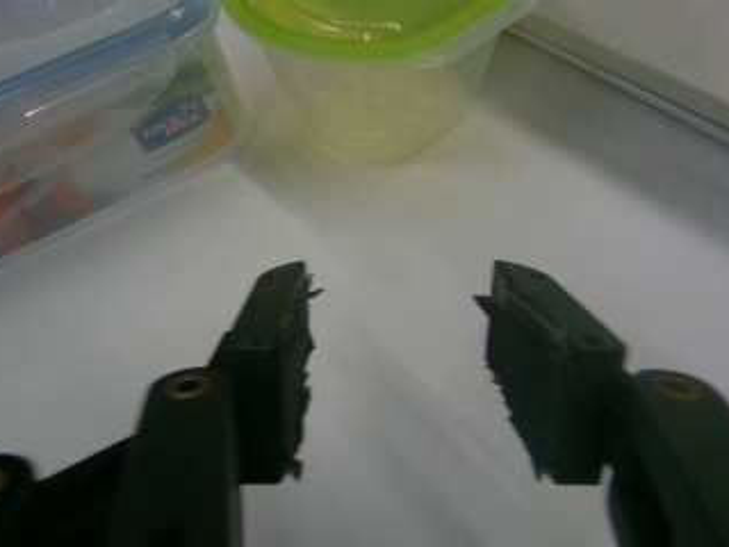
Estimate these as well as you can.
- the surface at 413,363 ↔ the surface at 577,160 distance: 102 mm
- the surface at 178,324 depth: 178 mm
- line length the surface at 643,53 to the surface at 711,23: 33 mm
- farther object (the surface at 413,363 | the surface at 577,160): the surface at 577,160
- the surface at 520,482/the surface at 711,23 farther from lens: the surface at 711,23
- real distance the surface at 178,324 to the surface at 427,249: 94 mm
